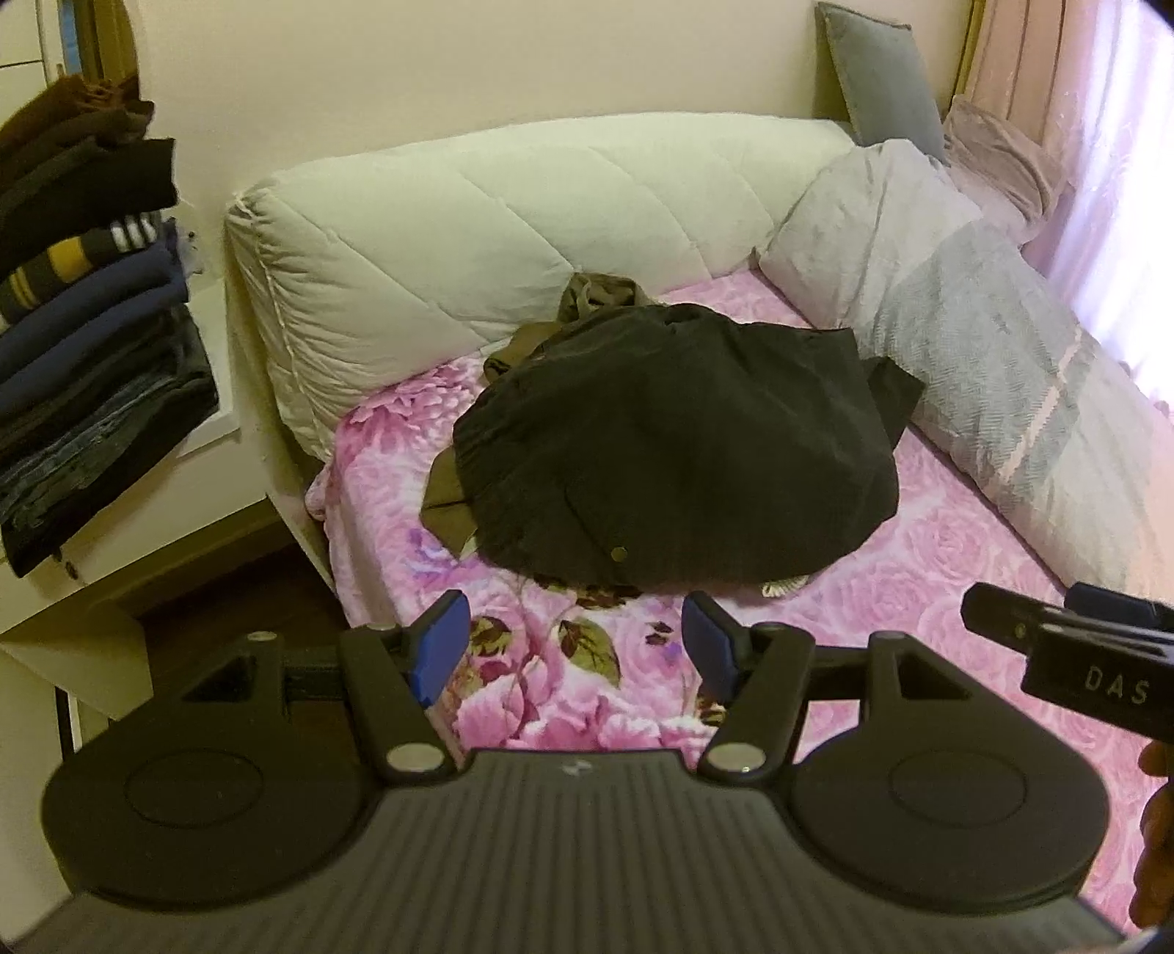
Query: What's the depth of the pink rose-patterned bedspread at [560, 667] in this frame? [inches]
Result: Roughly 19.0 in.
Query: Grasp planning: width of the black garment at [679, 445]? [inches]
Result: Roughly 10.8 in.
